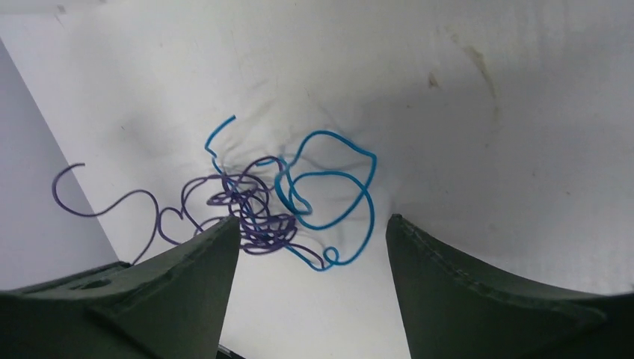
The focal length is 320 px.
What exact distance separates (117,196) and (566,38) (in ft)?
1.508

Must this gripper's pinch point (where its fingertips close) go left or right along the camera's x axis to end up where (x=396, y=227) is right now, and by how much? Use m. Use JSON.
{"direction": "right", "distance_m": 0.036}

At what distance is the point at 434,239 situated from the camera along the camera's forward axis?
107mm

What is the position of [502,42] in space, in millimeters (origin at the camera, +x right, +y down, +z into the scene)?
(58, -42, 98)

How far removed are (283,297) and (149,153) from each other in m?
0.174

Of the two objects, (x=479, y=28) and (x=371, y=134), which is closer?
(x=479, y=28)

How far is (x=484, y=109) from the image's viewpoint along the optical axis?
0.109 m

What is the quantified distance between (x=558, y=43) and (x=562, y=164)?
37 millimetres

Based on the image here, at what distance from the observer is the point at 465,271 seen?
0.265 ft

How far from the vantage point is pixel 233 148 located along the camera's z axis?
0.208 meters

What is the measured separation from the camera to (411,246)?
11.4 cm

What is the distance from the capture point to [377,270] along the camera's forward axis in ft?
0.557

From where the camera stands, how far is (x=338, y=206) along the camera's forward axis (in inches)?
6.68

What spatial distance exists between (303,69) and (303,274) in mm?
132

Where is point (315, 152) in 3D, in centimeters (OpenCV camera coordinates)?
(0.1, -1.3, 16.5)

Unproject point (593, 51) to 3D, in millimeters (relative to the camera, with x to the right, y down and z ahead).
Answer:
(76, -34, 86)

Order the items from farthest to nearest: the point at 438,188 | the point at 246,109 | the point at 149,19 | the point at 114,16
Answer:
1. the point at 114,16
2. the point at 149,19
3. the point at 246,109
4. the point at 438,188

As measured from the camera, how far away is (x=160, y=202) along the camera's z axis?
0.322m

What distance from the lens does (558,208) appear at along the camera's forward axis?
0.347 ft

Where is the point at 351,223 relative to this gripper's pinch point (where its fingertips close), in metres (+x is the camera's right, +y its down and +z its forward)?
(0.021, 0.006, 0.019)

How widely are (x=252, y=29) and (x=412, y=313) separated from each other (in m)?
0.145

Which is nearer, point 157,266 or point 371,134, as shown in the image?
point 157,266

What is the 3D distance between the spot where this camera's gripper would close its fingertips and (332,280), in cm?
6.8

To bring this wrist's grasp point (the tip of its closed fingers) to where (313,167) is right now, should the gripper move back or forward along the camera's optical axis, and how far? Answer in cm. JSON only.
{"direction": "forward", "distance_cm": 2.0}

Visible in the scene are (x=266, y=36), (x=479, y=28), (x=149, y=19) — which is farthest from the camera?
(x=149, y=19)

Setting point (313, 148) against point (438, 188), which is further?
point (313, 148)

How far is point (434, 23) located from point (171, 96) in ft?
0.610
